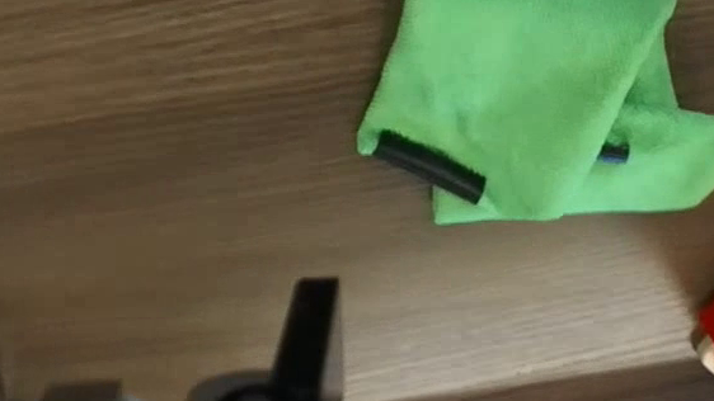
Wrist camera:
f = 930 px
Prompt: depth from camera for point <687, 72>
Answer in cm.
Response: 39.1 cm

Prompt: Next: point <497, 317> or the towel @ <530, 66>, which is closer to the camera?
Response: the towel @ <530, 66>

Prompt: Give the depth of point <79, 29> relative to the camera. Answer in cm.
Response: 38.0 cm

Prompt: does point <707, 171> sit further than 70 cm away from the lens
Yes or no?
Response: no

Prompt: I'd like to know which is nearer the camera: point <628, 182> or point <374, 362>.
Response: point <628, 182>

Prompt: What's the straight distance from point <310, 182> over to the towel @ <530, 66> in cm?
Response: 11.2 cm

